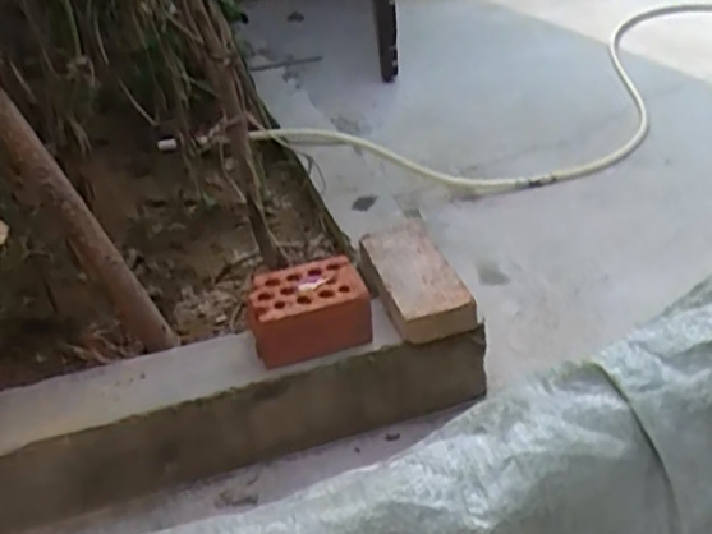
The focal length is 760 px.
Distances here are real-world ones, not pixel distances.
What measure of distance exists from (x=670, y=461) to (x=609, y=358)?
0.200 feet

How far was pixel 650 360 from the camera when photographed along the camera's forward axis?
1.337 feet

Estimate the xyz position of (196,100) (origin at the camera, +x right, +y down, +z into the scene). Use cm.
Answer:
(-29.9, -31.2, 141.8)

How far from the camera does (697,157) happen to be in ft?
5.678

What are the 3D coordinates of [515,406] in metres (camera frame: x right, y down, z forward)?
(0.087, 0.077, 0.414)

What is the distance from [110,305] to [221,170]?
1.120ft

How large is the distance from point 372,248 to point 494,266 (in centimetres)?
33.8

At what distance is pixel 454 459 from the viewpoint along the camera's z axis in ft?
1.274

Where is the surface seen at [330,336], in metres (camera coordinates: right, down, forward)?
(-0.034, 0.093, 1.012)

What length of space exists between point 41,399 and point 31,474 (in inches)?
3.62

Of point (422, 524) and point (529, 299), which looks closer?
point (422, 524)

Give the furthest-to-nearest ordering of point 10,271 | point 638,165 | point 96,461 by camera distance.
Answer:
1. point 638,165
2. point 10,271
3. point 96,461

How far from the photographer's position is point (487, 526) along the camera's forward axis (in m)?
0.359

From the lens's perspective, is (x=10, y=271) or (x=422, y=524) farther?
(x=10, y=271)

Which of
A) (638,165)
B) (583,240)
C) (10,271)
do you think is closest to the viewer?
(10,271)

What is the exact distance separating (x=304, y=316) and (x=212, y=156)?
496 millimetres

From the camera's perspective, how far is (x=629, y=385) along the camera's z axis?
1.288 ft

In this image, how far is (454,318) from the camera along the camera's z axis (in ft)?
3.317

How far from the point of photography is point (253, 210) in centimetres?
109.3

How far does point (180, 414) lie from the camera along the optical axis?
0.955 meters

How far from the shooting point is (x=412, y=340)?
1.019 metres

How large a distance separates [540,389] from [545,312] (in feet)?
3.037

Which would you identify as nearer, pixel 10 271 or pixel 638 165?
pixel 10 271
